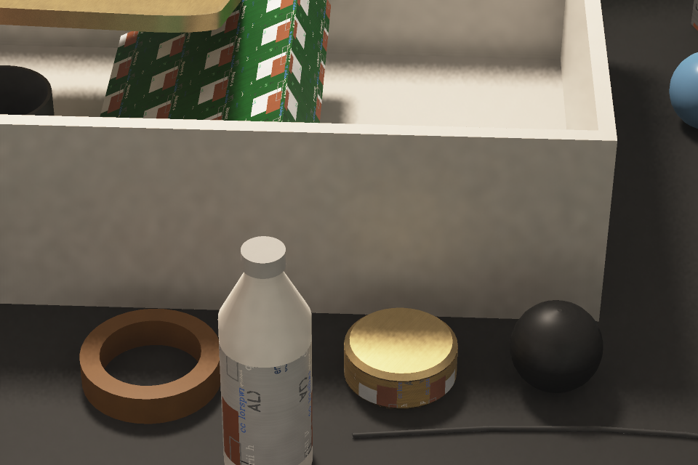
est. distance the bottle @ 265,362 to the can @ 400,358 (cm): 16
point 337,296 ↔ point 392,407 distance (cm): 12
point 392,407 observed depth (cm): 147
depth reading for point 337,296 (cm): 156
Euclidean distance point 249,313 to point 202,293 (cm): 24
